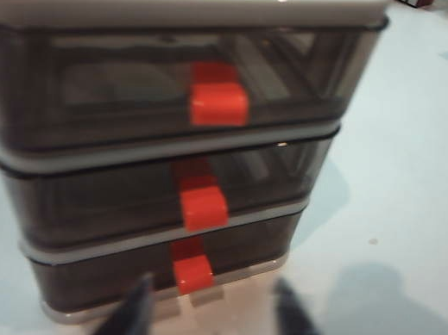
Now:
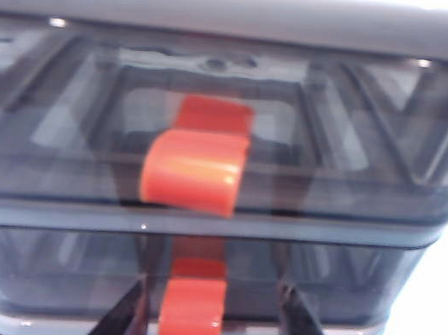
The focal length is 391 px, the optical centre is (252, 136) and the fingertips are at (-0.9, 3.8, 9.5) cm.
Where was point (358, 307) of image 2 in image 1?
[293, 188]
